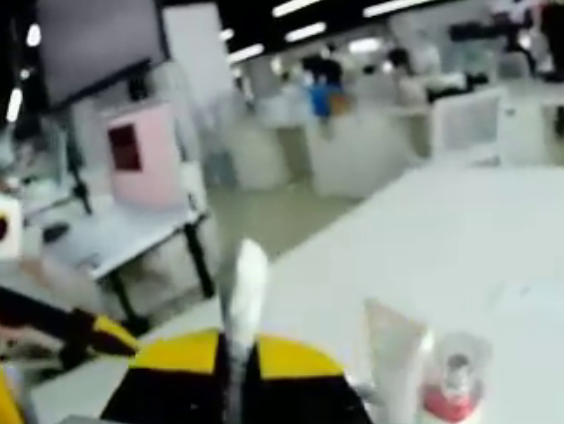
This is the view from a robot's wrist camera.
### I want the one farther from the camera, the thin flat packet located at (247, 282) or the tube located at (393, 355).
The tube

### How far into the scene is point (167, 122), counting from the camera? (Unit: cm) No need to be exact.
68 cm

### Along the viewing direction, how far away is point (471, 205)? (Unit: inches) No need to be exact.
31 in

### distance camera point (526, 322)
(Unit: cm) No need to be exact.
40 cm

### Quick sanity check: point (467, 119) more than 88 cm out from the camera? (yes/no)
Yes

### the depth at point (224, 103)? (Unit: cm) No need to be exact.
424 cm

